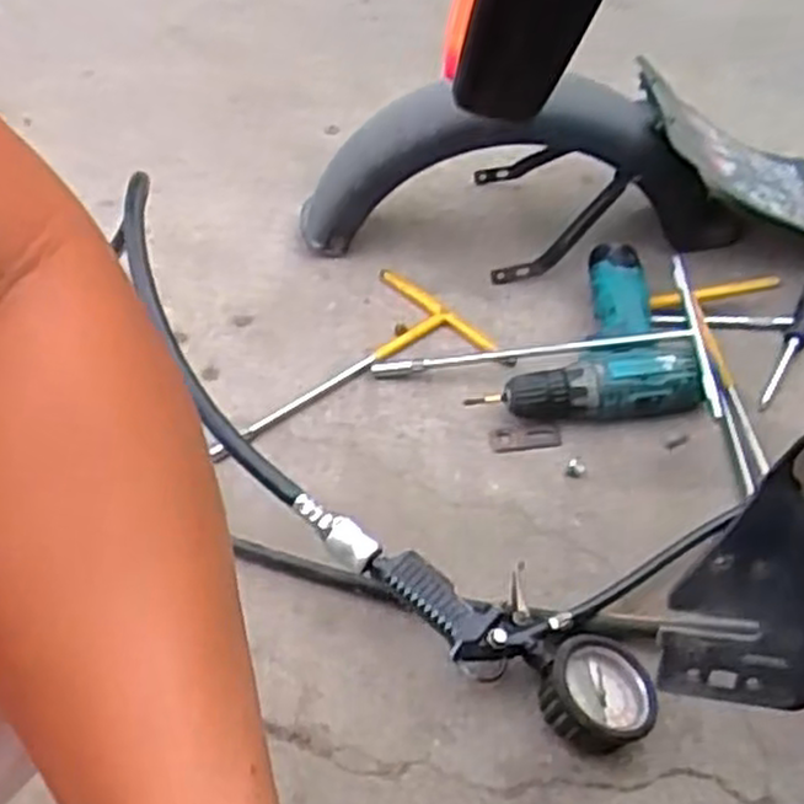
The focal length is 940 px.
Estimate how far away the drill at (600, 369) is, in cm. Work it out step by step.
Endpoints: (498, 398), (705, 396)
Actual span: about 19.2 cm
Span in pixels = sqrt((705 - 498)^2 + (398 - 396)^2) = 207 px
Depth = focal length * actual span / span in pixels = 940 * 19.2 / 207 = 87.2 cm
